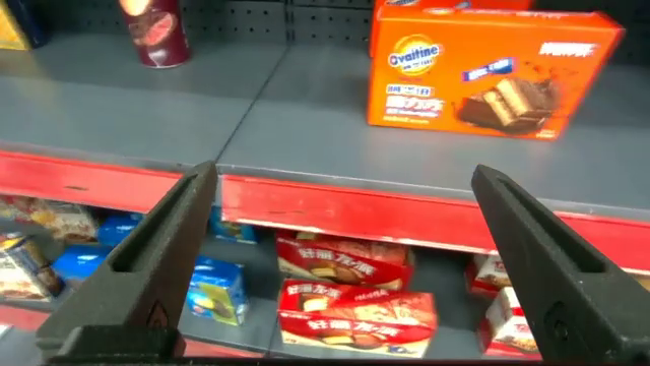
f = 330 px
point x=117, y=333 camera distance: 6.1 cm.
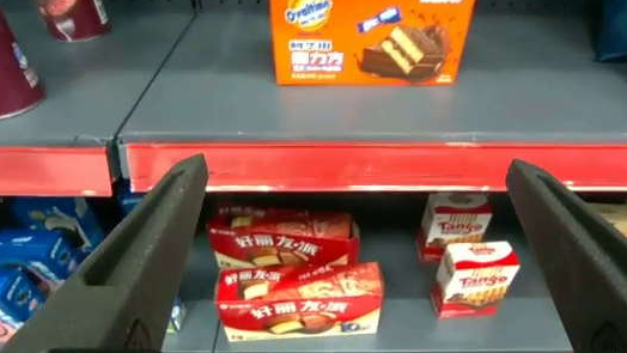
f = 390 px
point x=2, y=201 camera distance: 73.9 cm.
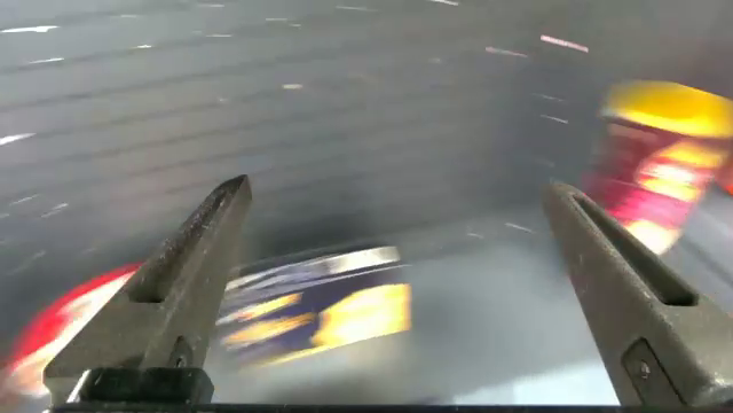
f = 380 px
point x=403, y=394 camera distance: 34.9 cm.
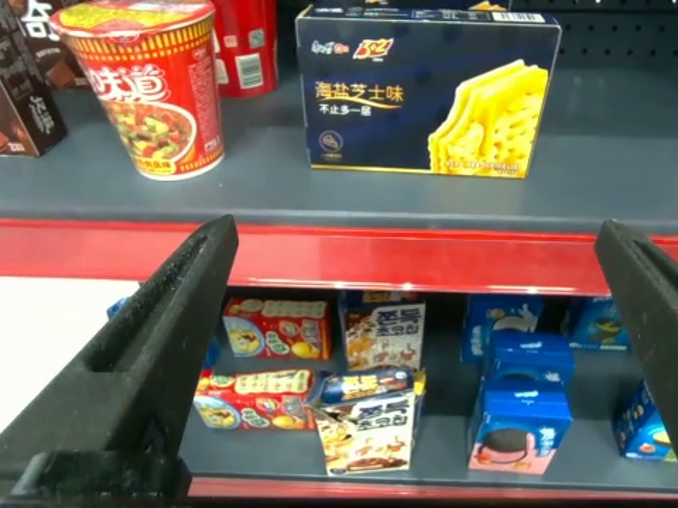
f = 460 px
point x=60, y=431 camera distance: 7.0 cm.
